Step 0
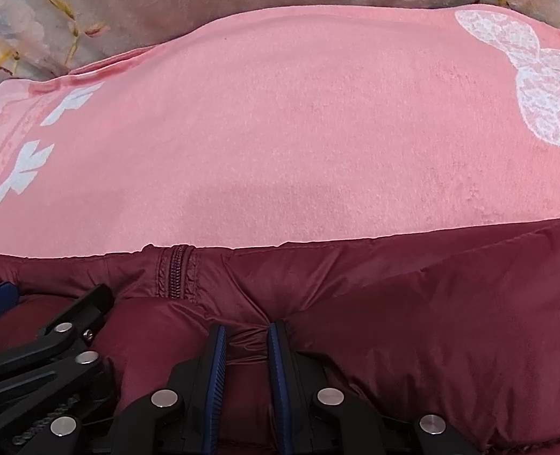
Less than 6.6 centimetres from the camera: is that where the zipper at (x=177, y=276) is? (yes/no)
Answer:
No.
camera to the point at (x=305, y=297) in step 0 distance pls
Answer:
11.9 centimetres.
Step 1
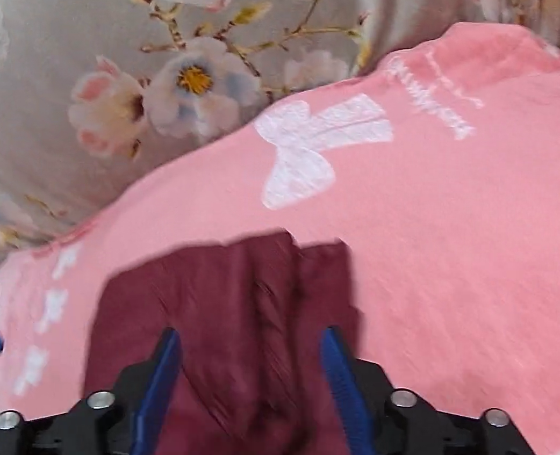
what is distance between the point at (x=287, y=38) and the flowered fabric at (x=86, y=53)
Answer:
34.9 centimetres.
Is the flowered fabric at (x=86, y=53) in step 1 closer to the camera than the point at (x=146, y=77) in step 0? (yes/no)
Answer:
No.
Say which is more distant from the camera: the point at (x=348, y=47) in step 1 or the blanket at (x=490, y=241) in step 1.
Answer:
The point at (x=348, y=47) in step 1.
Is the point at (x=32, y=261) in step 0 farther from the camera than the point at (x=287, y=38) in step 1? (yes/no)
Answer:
No.
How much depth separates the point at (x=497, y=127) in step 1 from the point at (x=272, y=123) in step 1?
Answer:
25.4 centimetres.
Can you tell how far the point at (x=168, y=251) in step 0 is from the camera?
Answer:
13.8 centimetres.
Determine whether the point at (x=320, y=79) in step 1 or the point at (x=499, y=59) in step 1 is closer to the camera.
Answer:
The point at (x=499, y=59) in step 1.
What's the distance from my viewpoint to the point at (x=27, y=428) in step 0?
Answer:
5.9 centimetres.
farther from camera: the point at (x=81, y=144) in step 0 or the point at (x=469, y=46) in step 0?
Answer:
The point at (x=81, y=144) in step 0.
